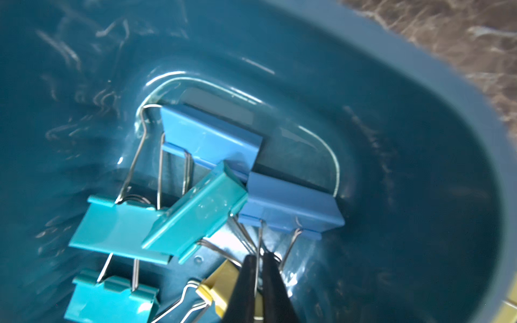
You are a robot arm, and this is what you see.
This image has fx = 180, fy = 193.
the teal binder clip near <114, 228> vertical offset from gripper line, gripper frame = 0.012 metres up
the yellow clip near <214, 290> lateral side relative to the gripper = Left
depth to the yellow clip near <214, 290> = 0.100 metres
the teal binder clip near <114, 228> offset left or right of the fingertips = 0.080 metres left
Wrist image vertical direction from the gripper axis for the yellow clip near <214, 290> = Down
